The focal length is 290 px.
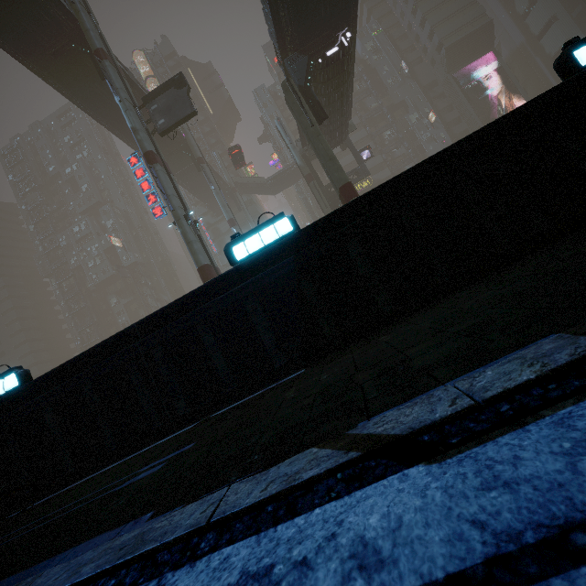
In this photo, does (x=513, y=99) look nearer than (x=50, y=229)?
Yes

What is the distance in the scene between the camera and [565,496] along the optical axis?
0.64 m

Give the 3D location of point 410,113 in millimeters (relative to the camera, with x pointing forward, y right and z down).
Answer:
(57594, 23127, -35366)

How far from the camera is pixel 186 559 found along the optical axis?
119 cm

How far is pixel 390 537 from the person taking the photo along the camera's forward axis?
761 mm

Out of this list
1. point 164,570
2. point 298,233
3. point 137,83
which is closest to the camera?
point 164,570

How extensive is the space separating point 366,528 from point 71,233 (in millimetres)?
84556

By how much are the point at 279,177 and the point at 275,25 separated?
3548 centimetres

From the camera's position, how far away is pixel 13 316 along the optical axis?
7175cm

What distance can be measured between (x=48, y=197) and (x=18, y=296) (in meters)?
26.5

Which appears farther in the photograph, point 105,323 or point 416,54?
point 105,323

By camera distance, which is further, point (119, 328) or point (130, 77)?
point (119, 328)

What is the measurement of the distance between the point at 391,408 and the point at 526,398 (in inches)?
23.8

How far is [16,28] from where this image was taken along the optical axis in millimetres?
21250

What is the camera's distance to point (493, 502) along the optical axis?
2.33 feet

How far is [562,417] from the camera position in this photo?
90cm

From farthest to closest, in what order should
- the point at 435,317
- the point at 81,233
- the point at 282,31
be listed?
the point at 81,233 > the point at 282,31 > the point at 435,317

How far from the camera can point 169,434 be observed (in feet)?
15.8

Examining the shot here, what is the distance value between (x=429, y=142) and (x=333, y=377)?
66.9 metres

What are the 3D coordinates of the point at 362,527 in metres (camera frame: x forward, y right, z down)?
(0.84, 0.20, 0.68)

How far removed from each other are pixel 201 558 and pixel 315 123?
21042 mm

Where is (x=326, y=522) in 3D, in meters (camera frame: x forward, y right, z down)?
(0.97, 0.11, 0.76)

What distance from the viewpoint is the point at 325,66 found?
20422 millimetres
